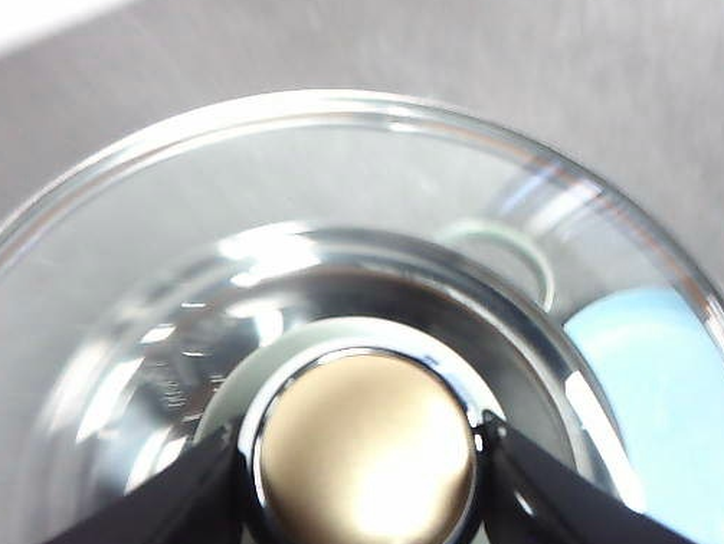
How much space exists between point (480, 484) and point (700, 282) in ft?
0.32

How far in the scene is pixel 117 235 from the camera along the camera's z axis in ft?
1.56

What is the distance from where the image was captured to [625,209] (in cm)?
19.8

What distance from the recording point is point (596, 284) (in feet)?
1.54

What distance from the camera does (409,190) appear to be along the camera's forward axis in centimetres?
49.6

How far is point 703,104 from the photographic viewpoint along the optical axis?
23.18 inches

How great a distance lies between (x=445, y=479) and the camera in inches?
4.08

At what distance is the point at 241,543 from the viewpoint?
0.11 m

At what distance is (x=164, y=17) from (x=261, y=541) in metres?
0.62

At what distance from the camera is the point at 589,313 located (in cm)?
45.5

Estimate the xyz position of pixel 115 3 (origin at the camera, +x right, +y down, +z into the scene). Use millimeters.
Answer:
(-236, -257, 644)

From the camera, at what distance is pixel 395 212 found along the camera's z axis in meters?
0.49

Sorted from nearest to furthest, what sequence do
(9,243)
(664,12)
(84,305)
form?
(9,243) < (84,305) < (664,12)

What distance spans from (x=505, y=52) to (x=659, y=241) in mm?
482

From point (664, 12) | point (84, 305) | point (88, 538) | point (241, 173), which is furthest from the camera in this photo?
point (664, 12)

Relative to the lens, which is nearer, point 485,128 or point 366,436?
point 366,436

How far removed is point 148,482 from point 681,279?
0.484ft

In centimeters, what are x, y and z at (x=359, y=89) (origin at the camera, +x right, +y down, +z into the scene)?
(-0.3, -16.2, 59.1)

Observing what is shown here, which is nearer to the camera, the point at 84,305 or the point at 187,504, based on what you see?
the point at 187,504

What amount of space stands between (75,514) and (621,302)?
38.9 cm

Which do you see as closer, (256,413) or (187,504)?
(187,504)

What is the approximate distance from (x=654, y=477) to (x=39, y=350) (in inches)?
15.98

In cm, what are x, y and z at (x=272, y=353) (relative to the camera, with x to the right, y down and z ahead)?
(-1.7, 1.6, 12.7)
